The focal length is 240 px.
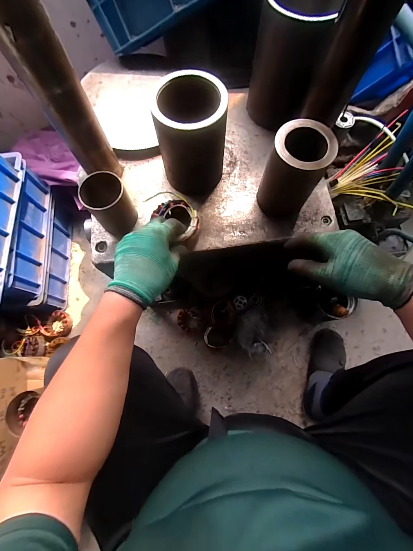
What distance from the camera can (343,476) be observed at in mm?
309

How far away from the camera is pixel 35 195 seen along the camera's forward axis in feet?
2.462

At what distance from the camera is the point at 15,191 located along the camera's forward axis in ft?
2.104

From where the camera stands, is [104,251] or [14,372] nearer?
[104,251]

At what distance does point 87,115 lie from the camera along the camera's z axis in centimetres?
36.2

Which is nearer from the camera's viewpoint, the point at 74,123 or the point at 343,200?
the point at 74,123

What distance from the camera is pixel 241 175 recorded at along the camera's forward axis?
1.603ft

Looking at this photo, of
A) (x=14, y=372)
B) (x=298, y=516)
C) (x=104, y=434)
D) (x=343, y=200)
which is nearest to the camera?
(x=298, y=516)

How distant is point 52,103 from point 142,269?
0.808 ft

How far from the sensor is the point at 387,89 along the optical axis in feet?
1.842

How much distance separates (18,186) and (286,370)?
941 mm

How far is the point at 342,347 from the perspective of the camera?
2.514 feet

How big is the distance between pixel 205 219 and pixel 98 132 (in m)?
0.225

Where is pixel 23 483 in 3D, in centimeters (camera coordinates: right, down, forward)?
(-20.2, 22.9, 27.0)

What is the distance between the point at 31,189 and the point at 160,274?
66.0cm

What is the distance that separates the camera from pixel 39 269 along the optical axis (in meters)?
0.736

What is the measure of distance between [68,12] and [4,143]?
531 millimetres

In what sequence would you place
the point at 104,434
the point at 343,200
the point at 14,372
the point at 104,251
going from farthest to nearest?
the point at 14,372, the point at 343,200, the point at 104,251, the point at 104,434

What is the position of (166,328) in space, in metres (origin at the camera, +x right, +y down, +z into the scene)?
(-0.134, 0.180, 0.827)

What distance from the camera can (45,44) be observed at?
27.0 cm

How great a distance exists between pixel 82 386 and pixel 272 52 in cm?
59.9

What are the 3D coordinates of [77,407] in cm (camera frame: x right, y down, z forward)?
(-15.9, 16.2, 30.1)

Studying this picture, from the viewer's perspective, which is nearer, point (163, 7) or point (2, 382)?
point (163, 7)
